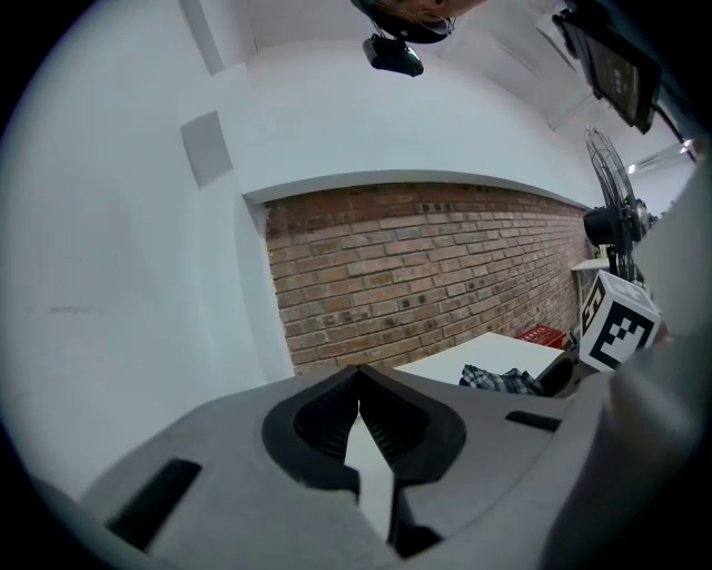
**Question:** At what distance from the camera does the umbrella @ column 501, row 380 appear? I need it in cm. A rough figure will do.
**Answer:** 16 centimetres

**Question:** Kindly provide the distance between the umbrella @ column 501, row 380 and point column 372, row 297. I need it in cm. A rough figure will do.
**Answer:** 53 centimetres

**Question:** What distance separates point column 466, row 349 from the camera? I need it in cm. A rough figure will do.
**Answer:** 45 centimetres

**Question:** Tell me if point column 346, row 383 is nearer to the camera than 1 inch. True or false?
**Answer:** False

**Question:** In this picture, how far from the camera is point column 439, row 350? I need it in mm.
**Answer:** 701 millimetres

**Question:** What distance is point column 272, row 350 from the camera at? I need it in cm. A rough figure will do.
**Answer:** 51 centimetres

